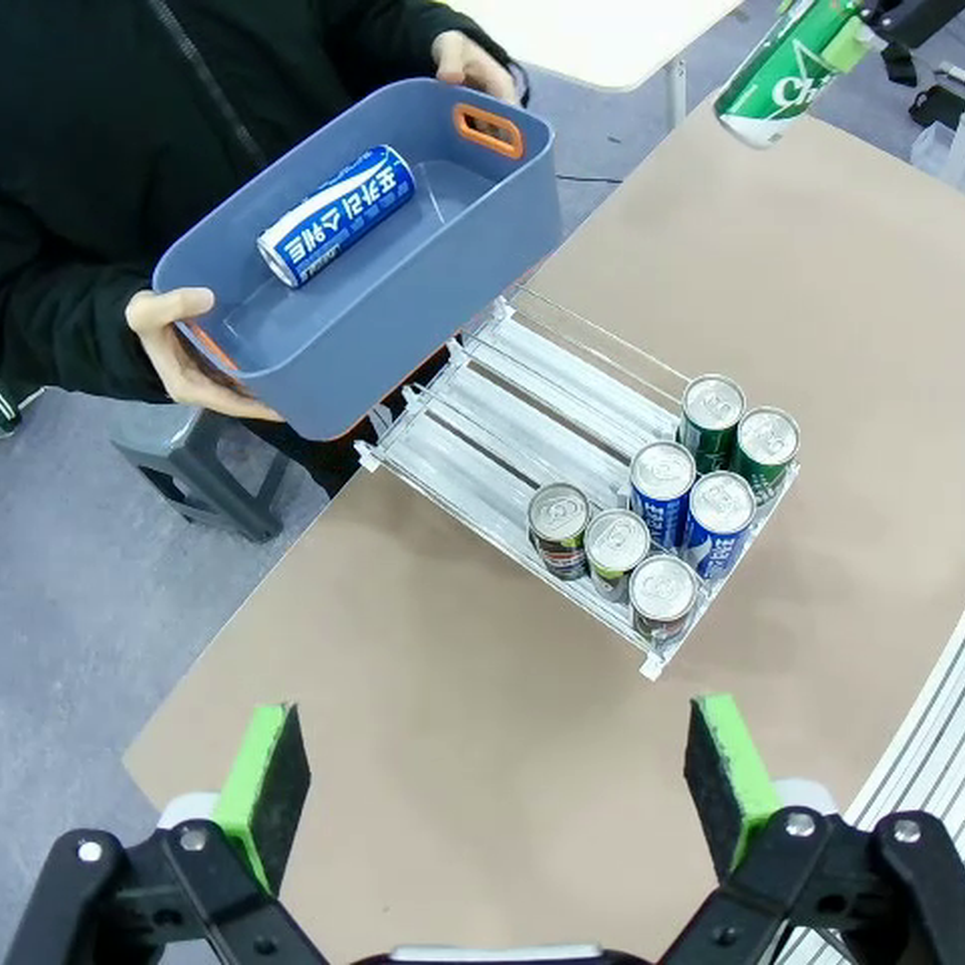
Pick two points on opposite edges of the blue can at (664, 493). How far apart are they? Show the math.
Physical size ≈ 4.5 cm
Edge pixels: (631, 487), (688, 499)
Size in the image = √((688 - 631)² + (499 - 487)²) = 58 px
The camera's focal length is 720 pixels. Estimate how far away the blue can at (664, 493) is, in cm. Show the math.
Distance = focal length · physical size / size in the image = 720 · 4.5 / 58 = 55.9 cm
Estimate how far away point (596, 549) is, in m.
0.556
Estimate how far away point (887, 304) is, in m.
0.730
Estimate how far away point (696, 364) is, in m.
0.741
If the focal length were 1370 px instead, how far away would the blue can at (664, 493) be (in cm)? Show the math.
Distance = focal length · physical size / size in the image = 1370 · 4.5 / 58 = 106.3 cm
